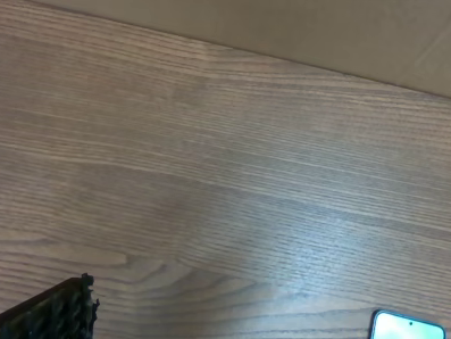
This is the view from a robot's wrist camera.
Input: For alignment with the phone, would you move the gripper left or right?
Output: right
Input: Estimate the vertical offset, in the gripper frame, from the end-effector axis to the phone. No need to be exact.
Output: Roughly 24 centimetres down.
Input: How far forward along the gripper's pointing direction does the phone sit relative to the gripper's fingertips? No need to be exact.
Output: 19 centimetres along the approach axis.
